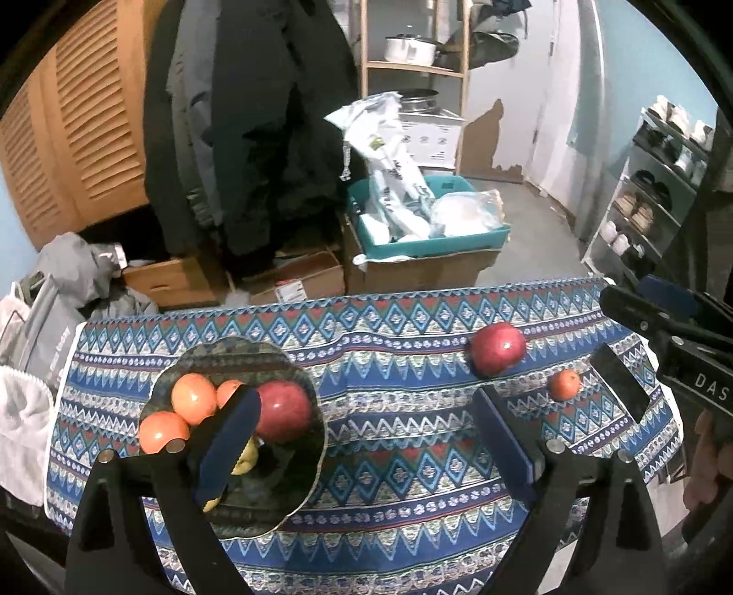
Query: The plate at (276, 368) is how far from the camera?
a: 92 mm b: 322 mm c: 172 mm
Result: b
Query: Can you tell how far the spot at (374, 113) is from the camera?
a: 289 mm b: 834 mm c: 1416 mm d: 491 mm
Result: d
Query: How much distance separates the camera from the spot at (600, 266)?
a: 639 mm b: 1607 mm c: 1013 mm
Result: c
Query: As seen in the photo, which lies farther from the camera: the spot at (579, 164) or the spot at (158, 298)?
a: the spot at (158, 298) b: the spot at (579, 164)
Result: b
